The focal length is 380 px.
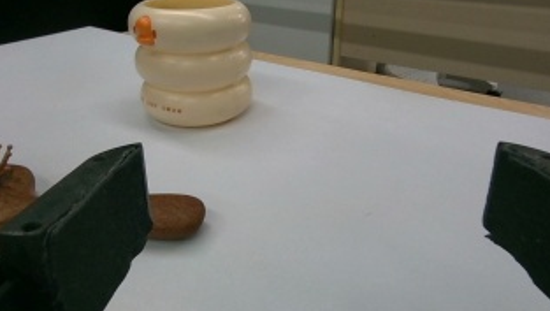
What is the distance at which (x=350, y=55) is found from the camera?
60.96 inches

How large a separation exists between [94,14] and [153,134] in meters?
1.013

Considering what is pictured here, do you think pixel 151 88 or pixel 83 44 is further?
pixel 83 44

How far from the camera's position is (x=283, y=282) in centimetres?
19.1

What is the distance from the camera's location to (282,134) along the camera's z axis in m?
0.326

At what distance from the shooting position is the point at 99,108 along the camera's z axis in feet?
1.221

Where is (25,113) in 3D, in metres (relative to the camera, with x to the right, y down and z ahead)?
(-0.234, -0.040, 0.360)

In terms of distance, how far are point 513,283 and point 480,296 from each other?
21 mm

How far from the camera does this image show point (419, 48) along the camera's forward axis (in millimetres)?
1385

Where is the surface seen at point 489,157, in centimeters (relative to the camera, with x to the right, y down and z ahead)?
(16.7, 0.1, 29.3)

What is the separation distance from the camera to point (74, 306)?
64 mm

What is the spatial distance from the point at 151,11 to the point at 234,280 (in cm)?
21.0

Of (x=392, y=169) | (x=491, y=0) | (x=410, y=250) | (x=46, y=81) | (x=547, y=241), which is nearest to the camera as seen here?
(x=547, y=241)

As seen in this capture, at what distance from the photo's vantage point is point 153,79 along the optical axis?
0.314m

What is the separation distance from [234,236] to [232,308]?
0.157ft

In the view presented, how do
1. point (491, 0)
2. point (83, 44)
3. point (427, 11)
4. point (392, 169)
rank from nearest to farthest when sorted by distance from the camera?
point (392, 169) → point (83, 44) → point (491, 0) → point (427, 11)

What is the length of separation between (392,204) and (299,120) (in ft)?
0.440

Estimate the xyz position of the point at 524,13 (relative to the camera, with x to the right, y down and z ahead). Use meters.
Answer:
(0.783, -0.446, 1.149)

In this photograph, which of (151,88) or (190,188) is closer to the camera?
(190,188)

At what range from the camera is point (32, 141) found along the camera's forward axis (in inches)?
12.28

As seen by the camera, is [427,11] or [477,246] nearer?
[477,246]

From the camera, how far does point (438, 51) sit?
4.439 feet

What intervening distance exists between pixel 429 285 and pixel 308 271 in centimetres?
6.0
